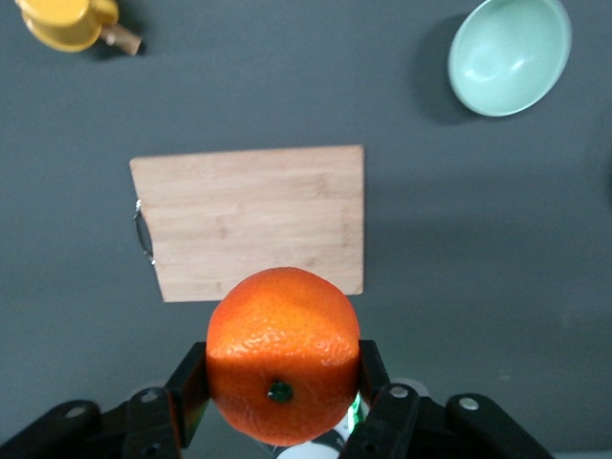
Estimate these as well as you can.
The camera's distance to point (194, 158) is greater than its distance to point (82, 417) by 41.9 centimeters.
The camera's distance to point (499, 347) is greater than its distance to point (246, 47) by 18.1 centimeters.
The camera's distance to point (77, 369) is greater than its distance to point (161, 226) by 12.2 centimeters.
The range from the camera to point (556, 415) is 72.2 centimeters.
